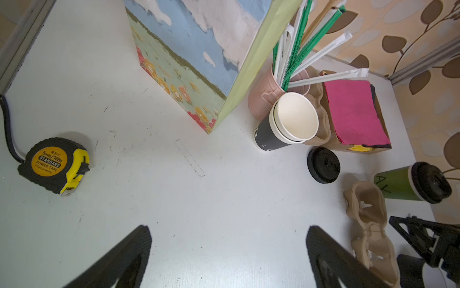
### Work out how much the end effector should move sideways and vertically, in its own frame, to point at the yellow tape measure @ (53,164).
25.9 centimeters to the left, 4.3 centimeters down

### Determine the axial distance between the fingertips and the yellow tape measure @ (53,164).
Approximately 14.2 centimeters

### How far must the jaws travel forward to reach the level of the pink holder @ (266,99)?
Approximately 28.9 centimeters

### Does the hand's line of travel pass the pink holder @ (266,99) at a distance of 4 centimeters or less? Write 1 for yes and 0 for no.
0

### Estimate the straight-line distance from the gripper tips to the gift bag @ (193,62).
Approximately 21.3 centimeters

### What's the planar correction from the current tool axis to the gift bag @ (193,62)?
4.8 centimeters to the left, 8.3 centimeters up

